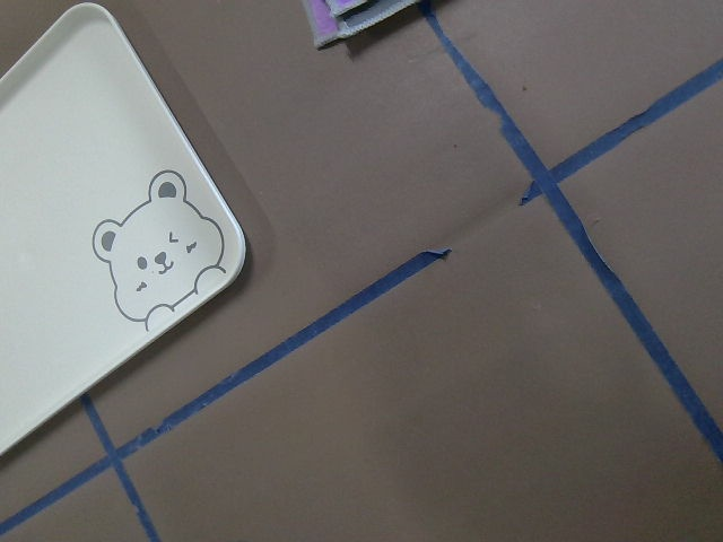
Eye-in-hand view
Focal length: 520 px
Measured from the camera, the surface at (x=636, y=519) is 31.5 centimeters away.
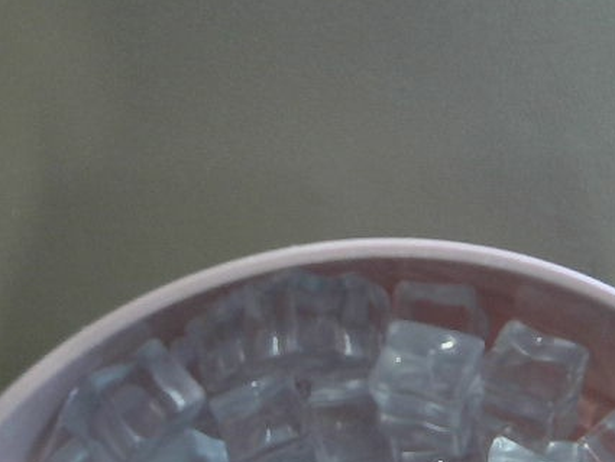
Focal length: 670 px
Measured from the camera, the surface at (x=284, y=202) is 22.0 centimeters away.
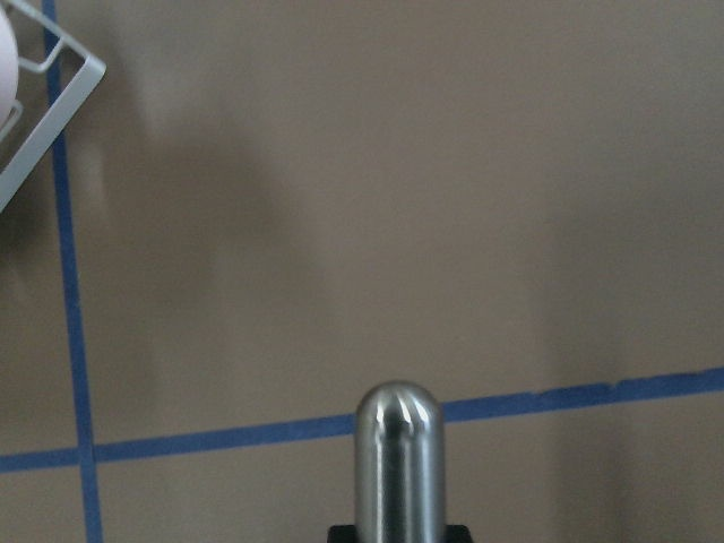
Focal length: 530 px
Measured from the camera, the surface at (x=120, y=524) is 27.2 centimeters away.
